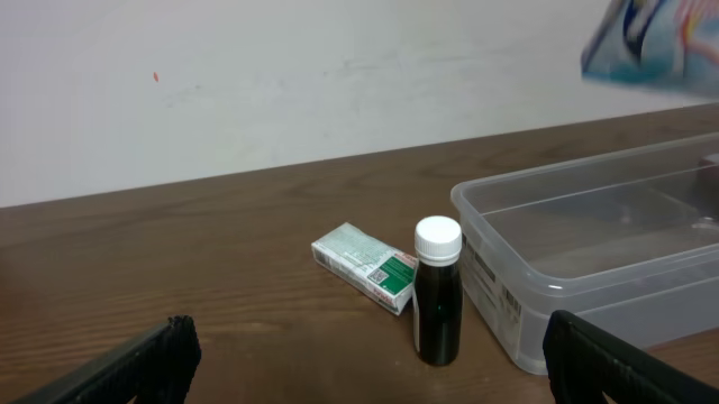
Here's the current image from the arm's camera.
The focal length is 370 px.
Distance, point (x=101, y=352) to point (x=134, y=145)? (in cm) Digits only.
36.2

In three-dimensional space, how far apart are point (x=656, y=349) and point (x=476, y=152)? (in cm) Digits only.
38.1

What is the distance between point (x=285, y=310) and point (x=249, y=166), measured point to point? (in cm) Digits only.
34.0

